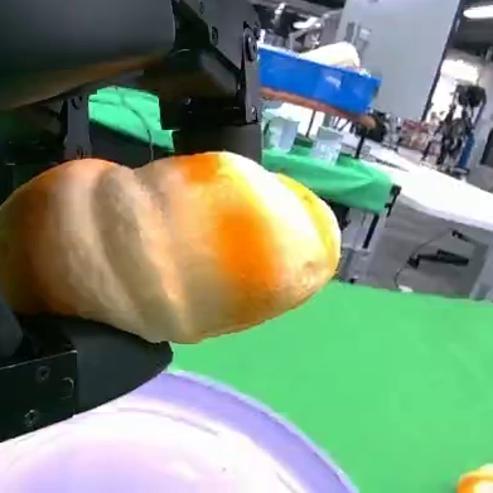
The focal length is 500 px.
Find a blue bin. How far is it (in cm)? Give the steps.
Position in the image: (317, 77)
Edge pixels: (310, 99), (320, 63)
Apparent span = sqrt((320 - 310)**2 + (99 - 63)**2) = 37 px
Real span ~ 6.7 cm
Distance = focal length * real span / apparent span = 500 * 6.7 / 37 = 90.5 cm
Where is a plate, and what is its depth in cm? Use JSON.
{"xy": [154, 443], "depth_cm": 25.7}
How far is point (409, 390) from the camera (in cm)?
37.8
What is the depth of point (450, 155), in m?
4.477
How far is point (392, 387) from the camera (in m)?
0.376
